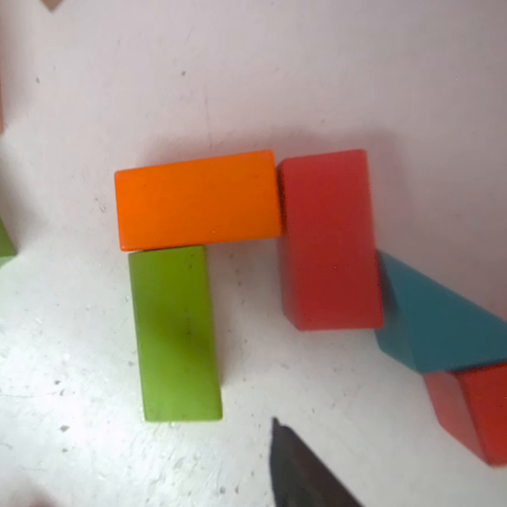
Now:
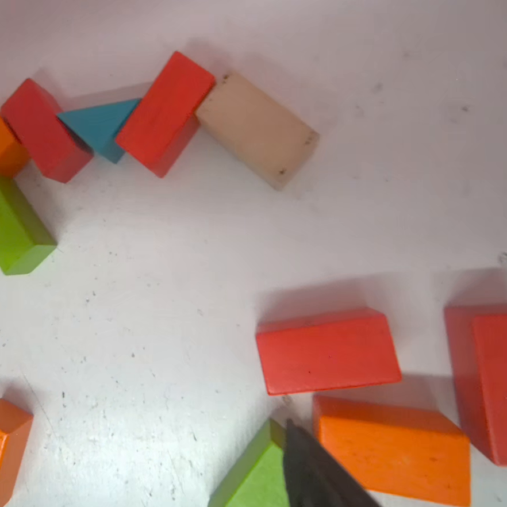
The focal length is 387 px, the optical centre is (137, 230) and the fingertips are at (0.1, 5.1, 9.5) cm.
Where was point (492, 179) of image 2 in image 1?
out of view
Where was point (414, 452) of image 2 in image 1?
out of view
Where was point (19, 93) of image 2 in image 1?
[333, 163]
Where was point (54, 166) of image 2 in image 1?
[317, 311]
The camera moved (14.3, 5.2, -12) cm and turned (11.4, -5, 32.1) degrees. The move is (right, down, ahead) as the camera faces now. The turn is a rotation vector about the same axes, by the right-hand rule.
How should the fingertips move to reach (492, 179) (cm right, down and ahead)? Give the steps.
Same point in image 1: out of view, so can't triangulate
Depth by eye ≈ 20.0 cm
Right of the camera ≈ 18.4 cm
Down from the camera ≈ -2.4 cm
From the fingertips = (right, down, depth) − fingertips = (18.4, -2.4, 20.0) − (0.1, 5.1, 9.5) = (18.3, -7.5, 10.5) cm
If I closed now, would that point be between the fingertips? no
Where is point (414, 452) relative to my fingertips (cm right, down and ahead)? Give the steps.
Same point in image 1: out of view, so can't triangulate
Depth by eye ≈ 17.4 cm
Right of the camera ≈ 12.5 cm
Down from the camera ≈ 9.3 cm
From the fingertips = (right, down, depth) − fingertips = (12.5, 9.3, 17.4) − (0.1, 5.1, 9.5) = (12.4, 4.2, 7.9) cm
If I closed now, would that point be between the fingertips? no
